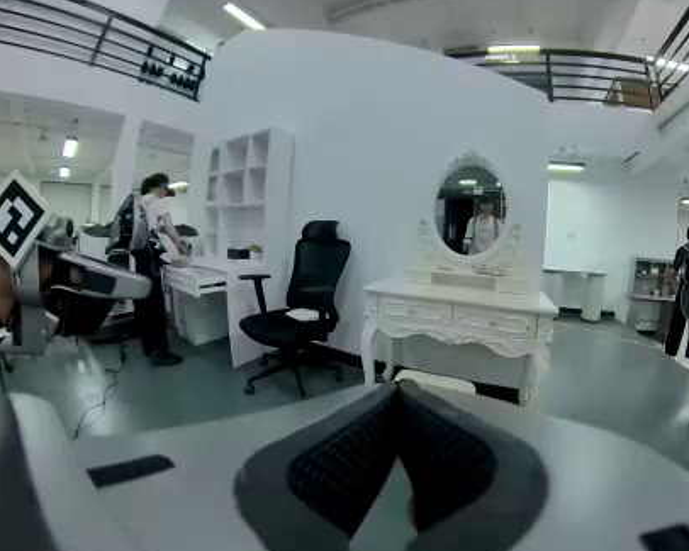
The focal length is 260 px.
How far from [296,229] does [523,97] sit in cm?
193.4

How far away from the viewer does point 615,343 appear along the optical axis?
195.0 centimetres

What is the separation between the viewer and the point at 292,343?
1.454 m

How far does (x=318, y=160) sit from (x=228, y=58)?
2277 millimetres

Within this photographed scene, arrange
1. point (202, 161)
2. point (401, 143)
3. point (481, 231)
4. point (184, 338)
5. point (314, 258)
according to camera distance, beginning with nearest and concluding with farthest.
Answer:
point (481, 231) < point (401, 143) < point (314, 258) < point (184, 338) < point (202, 161)

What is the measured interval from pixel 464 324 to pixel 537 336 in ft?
1.139

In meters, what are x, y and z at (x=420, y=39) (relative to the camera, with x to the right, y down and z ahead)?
(1.279, -4.776, 3.813)

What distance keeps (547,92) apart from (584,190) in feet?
5.619

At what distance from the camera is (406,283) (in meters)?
1.464

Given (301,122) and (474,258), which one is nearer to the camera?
(474,258)

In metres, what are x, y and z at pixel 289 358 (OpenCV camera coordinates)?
(-0.390, 0.572, 1.780)

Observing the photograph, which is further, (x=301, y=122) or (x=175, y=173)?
(x=175, y=173)

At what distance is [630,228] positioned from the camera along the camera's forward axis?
2347 millimetres

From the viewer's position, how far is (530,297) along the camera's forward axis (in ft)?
3.609

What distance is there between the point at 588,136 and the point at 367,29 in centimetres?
458.3

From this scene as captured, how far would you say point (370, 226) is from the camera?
176.8 centimetres

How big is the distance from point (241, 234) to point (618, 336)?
4.592 metres

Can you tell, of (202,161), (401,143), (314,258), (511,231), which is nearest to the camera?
(511,231)

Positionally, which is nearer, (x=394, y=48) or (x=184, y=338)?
(x=394, y=48)

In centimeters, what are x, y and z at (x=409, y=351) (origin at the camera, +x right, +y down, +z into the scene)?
(44.6, 54.6, 173.7)

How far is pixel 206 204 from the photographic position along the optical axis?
7.949 feet

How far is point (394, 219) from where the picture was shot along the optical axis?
1.663m

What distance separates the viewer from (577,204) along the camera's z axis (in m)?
2.778
